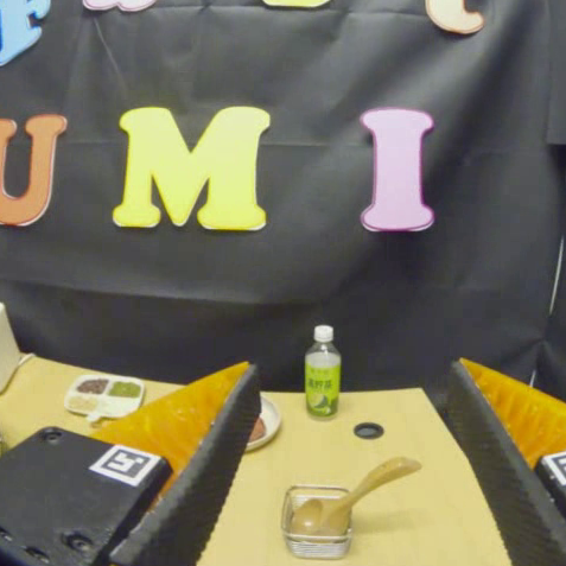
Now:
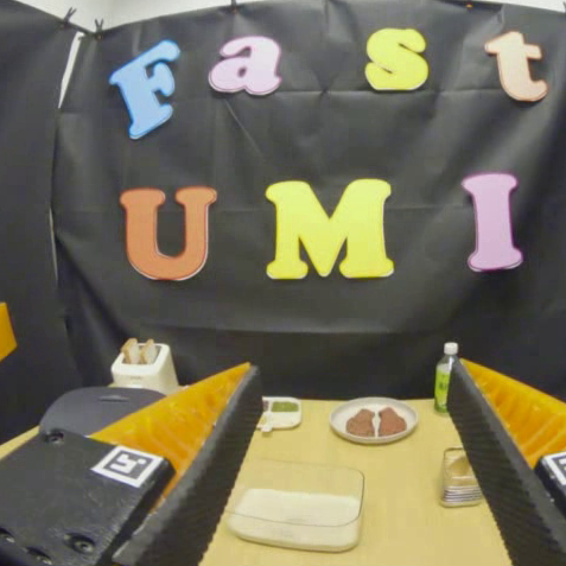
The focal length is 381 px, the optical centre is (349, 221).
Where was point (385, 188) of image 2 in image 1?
[262, 118]
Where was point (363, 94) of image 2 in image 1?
[252, 10]
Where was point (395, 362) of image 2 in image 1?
[265, 343]
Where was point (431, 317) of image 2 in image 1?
[312, 287]
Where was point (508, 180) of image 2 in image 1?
[421, 120]
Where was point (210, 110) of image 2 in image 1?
[77, 30]
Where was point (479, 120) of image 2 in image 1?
[394, 48]
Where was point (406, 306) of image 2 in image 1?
[281, 271]
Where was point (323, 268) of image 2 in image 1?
[178, 216]
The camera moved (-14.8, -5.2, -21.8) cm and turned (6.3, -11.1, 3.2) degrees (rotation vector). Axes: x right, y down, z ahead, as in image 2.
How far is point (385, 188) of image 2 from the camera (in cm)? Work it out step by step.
Same point in image 1: (262, 118)
Lens distortion: too large to triangulate
Depth by eye ≈ 107.2 cm
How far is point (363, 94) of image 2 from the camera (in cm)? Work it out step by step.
Same point in image 1: (252, 10)
Lens distortion: too large to triangulate
Depth by eye ≈ 109.1 cm
